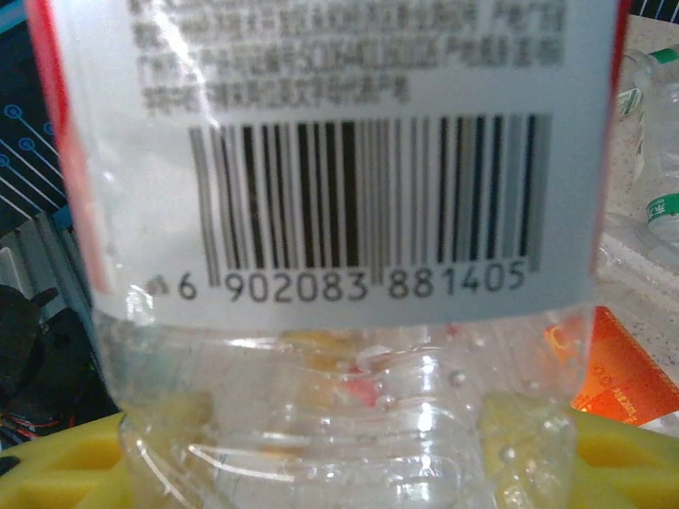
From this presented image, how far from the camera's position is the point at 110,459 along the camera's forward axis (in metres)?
0.071

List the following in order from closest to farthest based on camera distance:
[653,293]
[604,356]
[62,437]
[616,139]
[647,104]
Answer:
[62,437] → [604,356] → [653,293] → [647,104] → [616,139]

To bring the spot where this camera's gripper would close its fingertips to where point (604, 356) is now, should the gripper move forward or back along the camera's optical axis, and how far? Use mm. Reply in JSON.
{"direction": "forward", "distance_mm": 166}

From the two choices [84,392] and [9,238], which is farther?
[9,238]

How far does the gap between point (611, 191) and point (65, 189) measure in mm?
694

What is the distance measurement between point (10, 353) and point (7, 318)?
0.028 metres

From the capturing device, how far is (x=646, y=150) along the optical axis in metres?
0.354

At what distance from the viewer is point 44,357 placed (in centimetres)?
35.8

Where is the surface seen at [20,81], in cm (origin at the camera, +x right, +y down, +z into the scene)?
(-39.1, -21.7, 50.2)

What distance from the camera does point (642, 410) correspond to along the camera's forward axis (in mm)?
236

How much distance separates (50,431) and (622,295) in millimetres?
516

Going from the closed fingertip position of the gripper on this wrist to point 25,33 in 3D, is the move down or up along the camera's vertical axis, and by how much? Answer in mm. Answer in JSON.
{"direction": "up", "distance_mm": 298}

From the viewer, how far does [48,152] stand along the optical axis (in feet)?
1.845

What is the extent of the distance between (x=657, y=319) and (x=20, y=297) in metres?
0.507

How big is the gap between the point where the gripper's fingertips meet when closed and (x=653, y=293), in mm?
318

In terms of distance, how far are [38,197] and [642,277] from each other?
0.718 meters

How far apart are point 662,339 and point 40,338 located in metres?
0.501

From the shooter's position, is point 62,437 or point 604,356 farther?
point 604,356

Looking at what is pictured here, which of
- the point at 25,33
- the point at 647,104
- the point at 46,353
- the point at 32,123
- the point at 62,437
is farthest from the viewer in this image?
the point at 32,123

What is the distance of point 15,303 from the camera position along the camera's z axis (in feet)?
1.079

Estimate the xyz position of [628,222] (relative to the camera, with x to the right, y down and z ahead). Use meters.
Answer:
(0.251, -0.032, 0.360)

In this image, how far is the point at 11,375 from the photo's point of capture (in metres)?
0.307

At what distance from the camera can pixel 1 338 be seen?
30.9 cm

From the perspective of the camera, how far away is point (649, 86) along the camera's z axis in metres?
0.414

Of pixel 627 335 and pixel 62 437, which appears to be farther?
pixel 627 335

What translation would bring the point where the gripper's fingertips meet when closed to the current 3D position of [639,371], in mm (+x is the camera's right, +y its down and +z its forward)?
(179, 34, 156)

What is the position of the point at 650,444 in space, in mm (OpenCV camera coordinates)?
(50, 30, 66)
